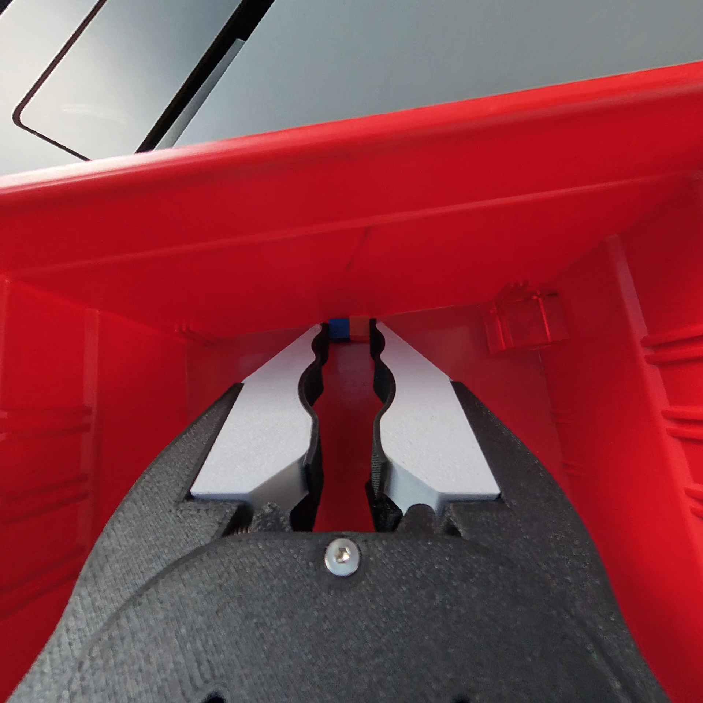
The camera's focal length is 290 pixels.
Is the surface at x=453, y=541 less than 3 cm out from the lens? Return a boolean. False
